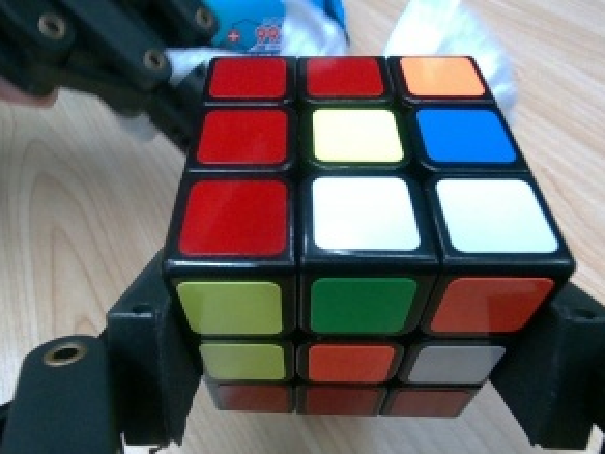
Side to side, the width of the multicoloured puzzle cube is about 2.0 in.
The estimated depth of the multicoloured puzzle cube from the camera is 2.1 in.
